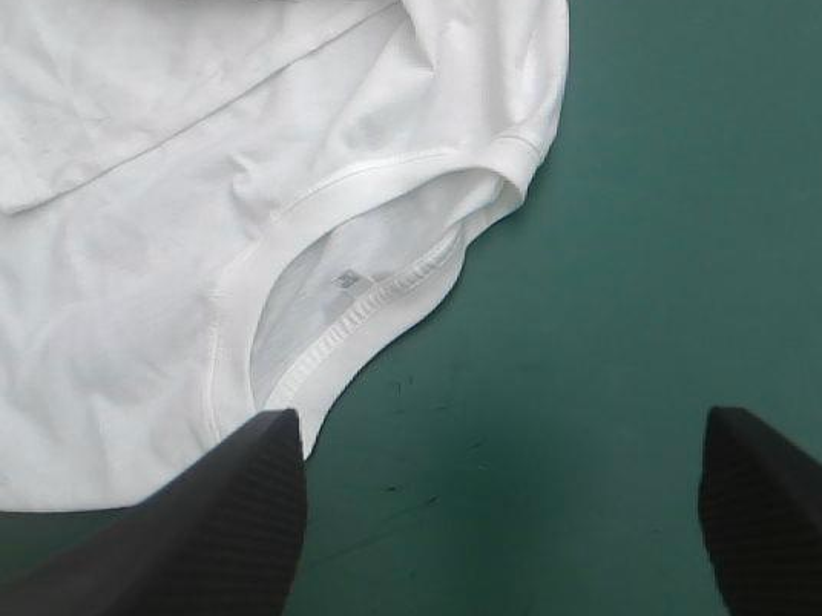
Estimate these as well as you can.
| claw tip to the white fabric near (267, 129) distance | 29.8 cm |
